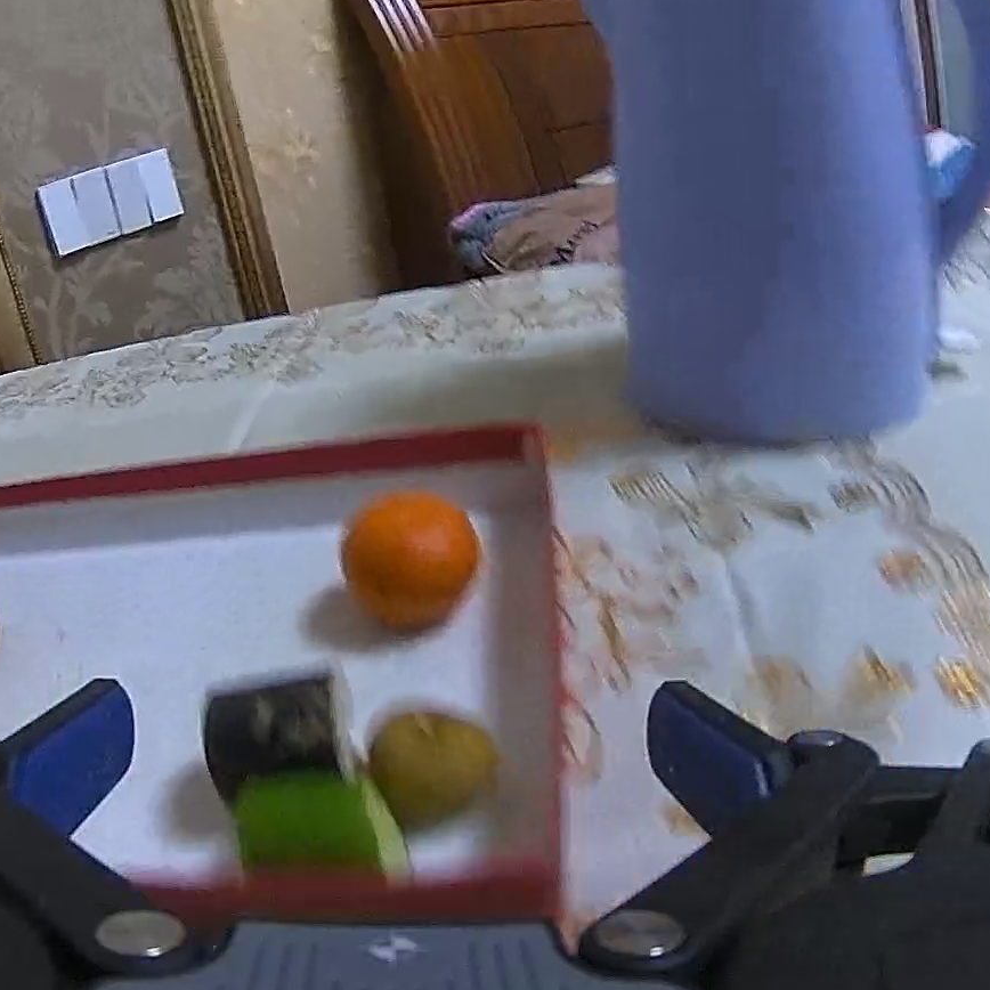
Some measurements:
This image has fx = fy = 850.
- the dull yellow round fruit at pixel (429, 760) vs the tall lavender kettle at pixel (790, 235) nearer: the dull yellow round fruit
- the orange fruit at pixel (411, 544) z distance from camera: 253 mm
